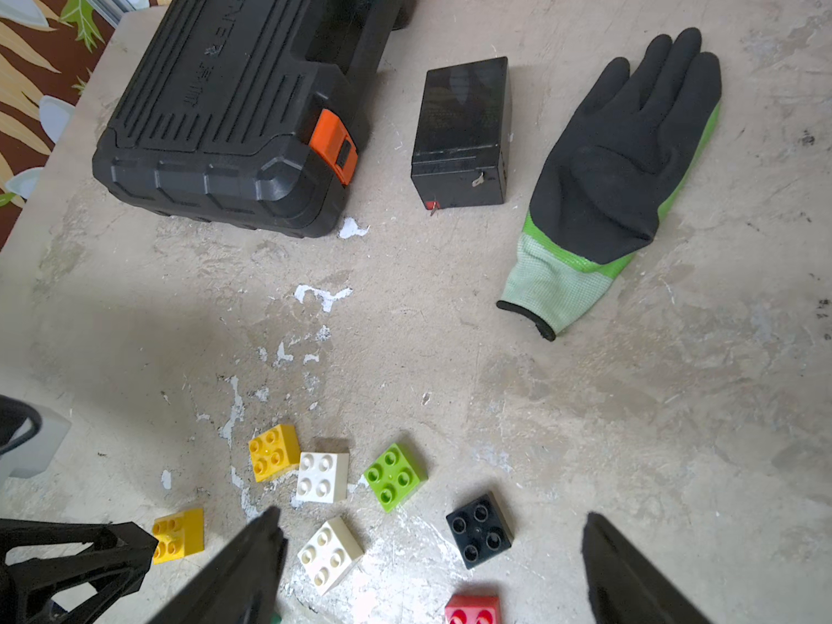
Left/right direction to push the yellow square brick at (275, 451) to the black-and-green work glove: right.
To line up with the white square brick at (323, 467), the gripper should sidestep left.
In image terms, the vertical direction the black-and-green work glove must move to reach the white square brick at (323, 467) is down.
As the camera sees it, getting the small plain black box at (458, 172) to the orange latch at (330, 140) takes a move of 10.6 centimetres left, 3.9 centimetres up and 3.5 centimetres forward.
